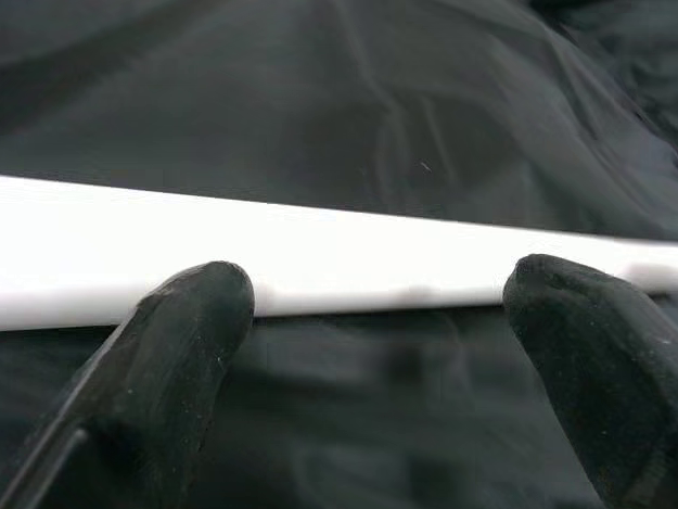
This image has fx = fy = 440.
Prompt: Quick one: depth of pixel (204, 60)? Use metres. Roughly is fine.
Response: It's roughly 0.22 m from the lens.

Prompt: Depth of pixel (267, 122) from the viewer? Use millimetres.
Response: That's 205 mm.

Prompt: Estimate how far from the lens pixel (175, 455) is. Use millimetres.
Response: Pixel (175, 455) sits about 66 mm away.

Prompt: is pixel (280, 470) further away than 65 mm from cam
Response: yes

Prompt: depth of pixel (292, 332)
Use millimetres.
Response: Roughly 137 mm.

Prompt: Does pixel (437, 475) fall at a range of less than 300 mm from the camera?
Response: yes

